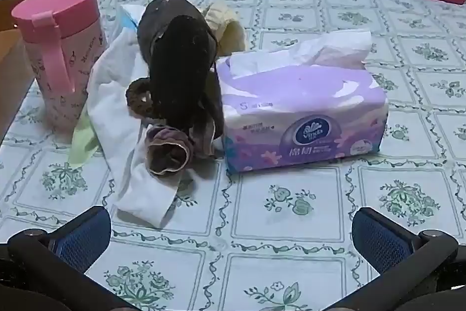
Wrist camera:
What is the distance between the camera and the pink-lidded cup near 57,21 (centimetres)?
29.3

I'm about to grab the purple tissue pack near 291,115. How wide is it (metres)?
0.080

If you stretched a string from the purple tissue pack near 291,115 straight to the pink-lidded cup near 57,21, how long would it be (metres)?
0.215

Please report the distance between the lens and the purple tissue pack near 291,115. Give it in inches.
10.8

